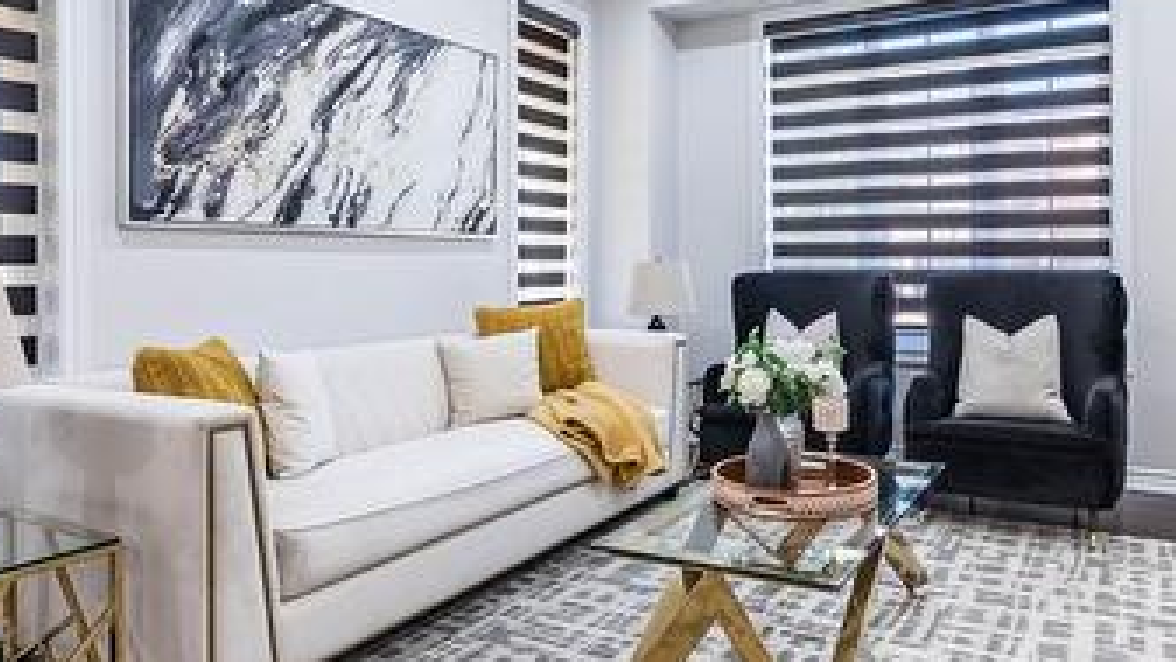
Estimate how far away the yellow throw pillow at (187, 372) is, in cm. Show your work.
Endpoints: (131, 365), (254, 380)
Actual size ≈ 34.0 cm
Size in pixels = √((254 - 131)² + (380 - 365)²) = 124 px
Focal length ≈ 910 px
Depth = focal length × actual size / size in pixels = 910 × 34.0 / 124 = 249.5 cm
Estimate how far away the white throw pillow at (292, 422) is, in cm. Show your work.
Endpoints: (281, 350), (303, 474)
Actual size ≈ 38.7 cm
Size in pixels = √((303 - 281)² + (474 - 350)²) = 126 px
Depth = focal length × actual size / size in pixels = 910 × 38.7 / 126 = 279.5 cm
